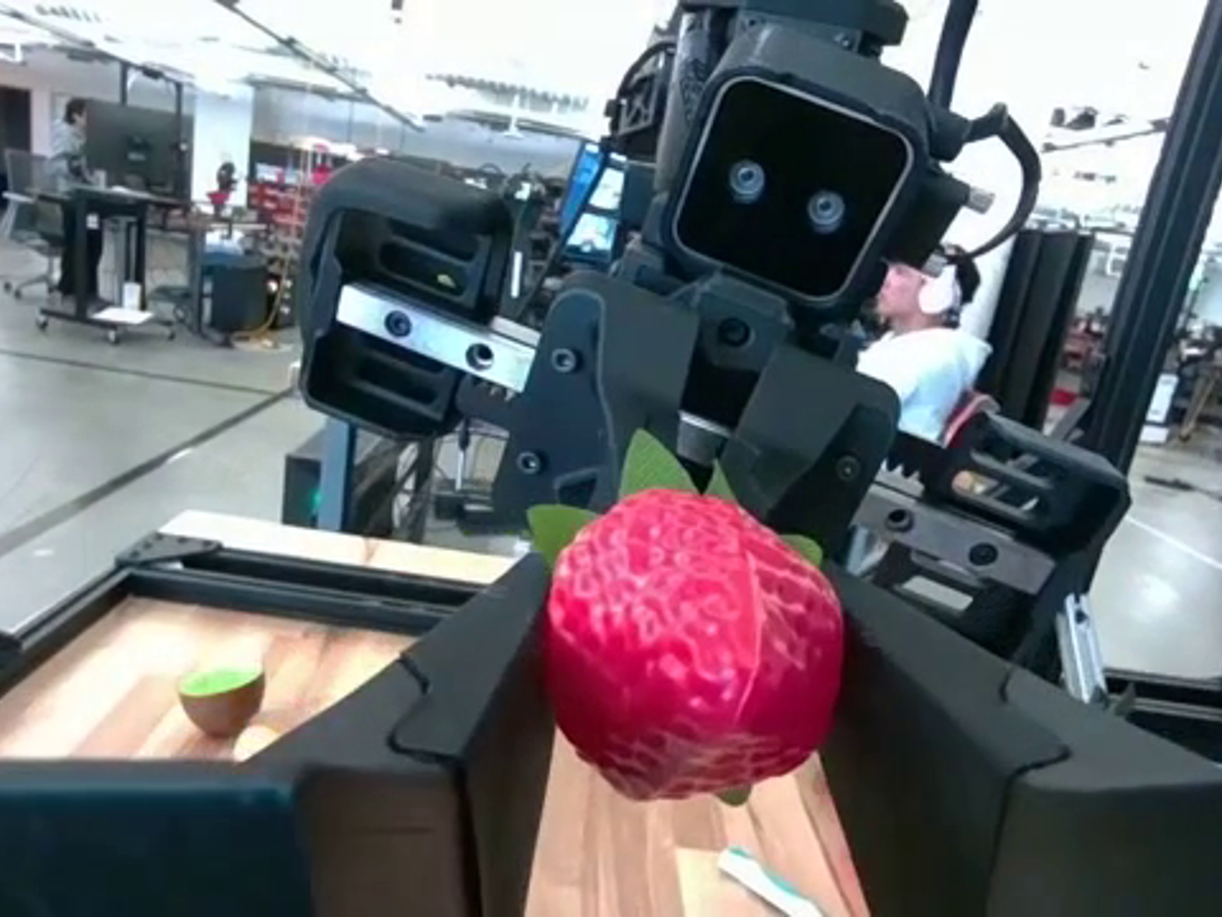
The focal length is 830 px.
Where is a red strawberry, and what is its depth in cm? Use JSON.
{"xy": [691, 645], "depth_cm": 7.9}
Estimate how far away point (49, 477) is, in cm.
313.2
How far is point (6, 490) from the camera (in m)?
2.97
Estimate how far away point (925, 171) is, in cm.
17.5
